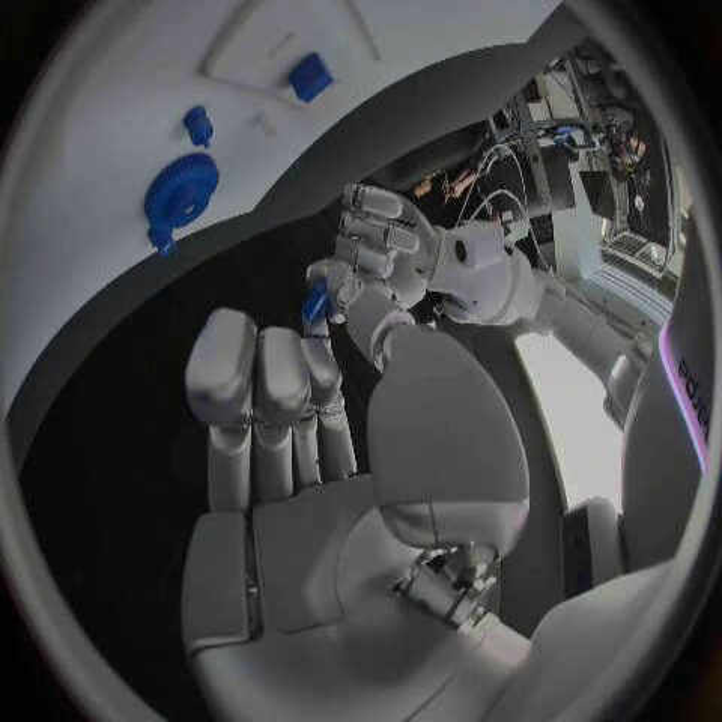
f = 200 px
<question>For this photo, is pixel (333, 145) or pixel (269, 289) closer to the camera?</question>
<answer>Pixel (333, 145).</answer>
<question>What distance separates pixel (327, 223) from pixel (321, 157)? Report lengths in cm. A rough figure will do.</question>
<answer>105cm.</answer>
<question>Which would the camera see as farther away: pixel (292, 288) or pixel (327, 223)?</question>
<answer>Pixel (327, 223).</answer>
